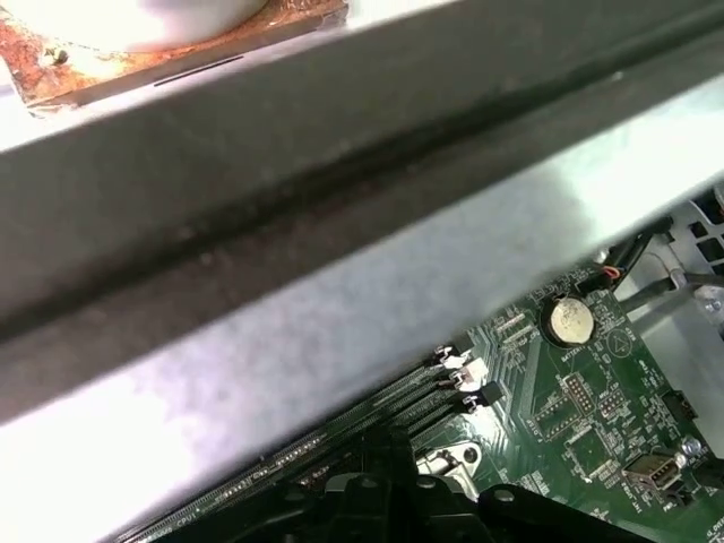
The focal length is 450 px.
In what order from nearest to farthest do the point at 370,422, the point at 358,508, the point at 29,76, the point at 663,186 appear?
the point at 663,186 < the point at 358,508 < the point at 370,422 < the point at 29,76

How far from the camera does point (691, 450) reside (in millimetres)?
186

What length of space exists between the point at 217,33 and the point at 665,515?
284mm

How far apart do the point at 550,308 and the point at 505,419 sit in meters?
0.050

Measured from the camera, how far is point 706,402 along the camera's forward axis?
211 mm

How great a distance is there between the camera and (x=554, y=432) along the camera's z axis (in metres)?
0.179

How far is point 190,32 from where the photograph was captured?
0.200 meters

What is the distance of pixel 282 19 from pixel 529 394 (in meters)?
0.206

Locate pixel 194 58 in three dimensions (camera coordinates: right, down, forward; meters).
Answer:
(-0.077, -0.101, 0.206)

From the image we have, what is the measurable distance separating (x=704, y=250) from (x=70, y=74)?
305 millimetres

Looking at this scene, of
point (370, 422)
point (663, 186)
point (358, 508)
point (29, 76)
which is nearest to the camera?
point (663, 186)

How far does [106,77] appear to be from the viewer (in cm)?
19.3

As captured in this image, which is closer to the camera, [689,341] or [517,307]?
[517,307]

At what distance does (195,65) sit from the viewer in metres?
0.209

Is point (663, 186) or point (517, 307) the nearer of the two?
point (663, 186)

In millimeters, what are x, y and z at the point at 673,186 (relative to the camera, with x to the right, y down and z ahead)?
(21, -6, 30)

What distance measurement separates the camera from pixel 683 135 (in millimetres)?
31

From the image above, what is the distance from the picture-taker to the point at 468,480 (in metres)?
0.165

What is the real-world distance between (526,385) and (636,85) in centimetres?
16.8

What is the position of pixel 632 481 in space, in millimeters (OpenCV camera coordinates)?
(110, 83, 179)

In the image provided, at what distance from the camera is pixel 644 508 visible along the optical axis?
178mm

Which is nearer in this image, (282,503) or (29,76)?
(282,503)

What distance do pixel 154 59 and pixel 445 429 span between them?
0.202 meters
